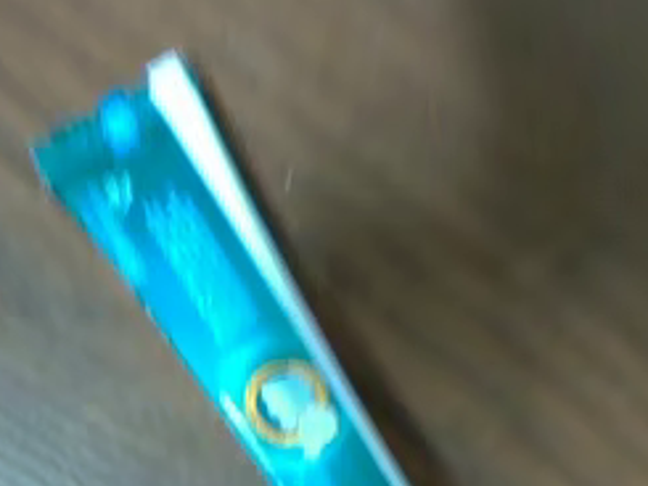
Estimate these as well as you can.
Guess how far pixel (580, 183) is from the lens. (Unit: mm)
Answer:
192
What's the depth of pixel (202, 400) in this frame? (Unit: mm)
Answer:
178
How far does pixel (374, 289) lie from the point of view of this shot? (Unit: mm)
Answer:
184
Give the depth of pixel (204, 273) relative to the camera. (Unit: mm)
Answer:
166
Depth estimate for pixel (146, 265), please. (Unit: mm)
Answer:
167
